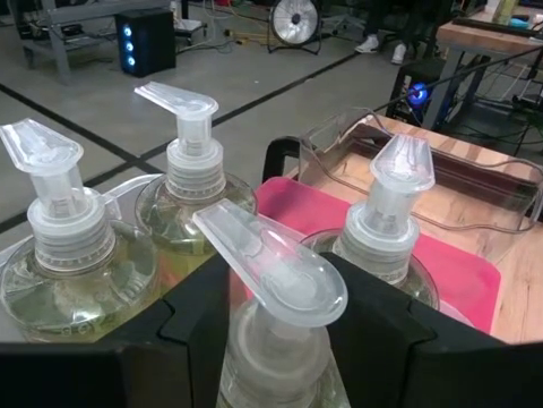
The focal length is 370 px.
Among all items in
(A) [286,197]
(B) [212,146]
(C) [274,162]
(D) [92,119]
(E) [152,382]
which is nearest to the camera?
(E) [152,382]

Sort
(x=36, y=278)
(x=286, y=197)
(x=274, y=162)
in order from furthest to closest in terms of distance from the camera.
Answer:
(x=274, y=162)
(x=286, y=197)
(x=36, y=278)

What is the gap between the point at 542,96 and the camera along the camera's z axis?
2638 millimetres

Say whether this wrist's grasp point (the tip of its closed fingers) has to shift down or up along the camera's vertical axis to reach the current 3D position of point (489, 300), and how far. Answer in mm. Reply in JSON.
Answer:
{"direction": "down", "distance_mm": 67}

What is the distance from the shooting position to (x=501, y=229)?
0.52 metres

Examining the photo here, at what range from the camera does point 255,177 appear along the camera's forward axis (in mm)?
2066

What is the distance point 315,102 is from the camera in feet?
9.85

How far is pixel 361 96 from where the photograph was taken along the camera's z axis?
319.2cm

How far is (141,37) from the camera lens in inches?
117.90

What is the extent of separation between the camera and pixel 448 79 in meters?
1.65

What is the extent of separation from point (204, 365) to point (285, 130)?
256.2 centimetres

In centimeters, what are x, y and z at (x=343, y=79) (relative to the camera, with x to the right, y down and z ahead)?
(66.7, -116.0, 349.8)

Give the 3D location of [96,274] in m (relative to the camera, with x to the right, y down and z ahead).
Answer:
(-0.067, 0.027, 0.136)

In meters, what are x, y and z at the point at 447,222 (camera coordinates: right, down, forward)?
(0.242, 0.026, 0.524)

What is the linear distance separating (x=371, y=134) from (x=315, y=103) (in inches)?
94.81

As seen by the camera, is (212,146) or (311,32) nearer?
(212,146)

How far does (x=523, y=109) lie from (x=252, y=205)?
2885 millimetres

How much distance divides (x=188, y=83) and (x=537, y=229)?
9.865ft

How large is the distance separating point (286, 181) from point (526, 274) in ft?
1.00

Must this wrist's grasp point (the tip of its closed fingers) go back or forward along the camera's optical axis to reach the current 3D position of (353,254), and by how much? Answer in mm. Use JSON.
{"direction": "forward", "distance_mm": 42}

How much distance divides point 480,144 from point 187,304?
2.46 metres

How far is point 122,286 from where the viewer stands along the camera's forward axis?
0.14 m

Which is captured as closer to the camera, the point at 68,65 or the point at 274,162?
the point at 274,162

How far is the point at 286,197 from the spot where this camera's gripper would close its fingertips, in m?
0.33

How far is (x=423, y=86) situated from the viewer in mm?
2220

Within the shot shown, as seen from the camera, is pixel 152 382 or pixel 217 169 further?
pixel 217 169

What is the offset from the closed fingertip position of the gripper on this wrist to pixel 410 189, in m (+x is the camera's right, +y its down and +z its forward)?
(0.047, -0.025, 0.023)
